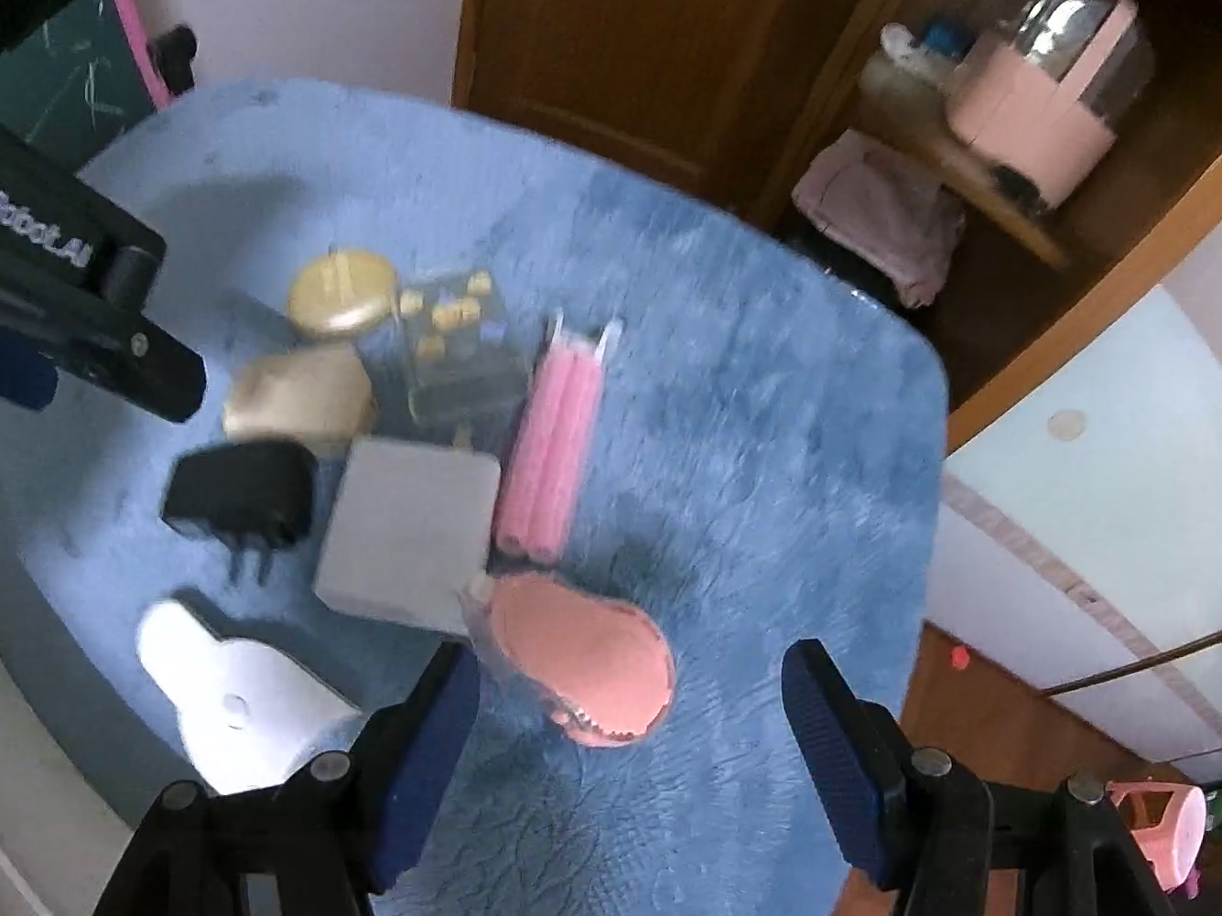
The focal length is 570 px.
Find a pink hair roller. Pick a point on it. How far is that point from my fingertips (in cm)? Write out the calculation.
Where the fingertips would meet: pixel (638, 659), depth ≈ 12.9 cm
Pink hair roller: pixel (545, 470), depth ≈ 19.5 cm
Ahead = object depth − fingertip depth = 19.5 − 12.9 = 6.6 cm
Right of the fingertips ≈ -3.2 cm
Down from the fingertips ≈ -4.8 cm
Straight-line distance = √(ahead² + right² + down²) = √(6.6² + (-3.2)² + (-4.8)²) = 8.8 cm
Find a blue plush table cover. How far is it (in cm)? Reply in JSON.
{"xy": [652, 891], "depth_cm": 16.1}
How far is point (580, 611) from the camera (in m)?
0.171
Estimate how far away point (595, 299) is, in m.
0.260
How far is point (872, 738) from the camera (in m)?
0.081
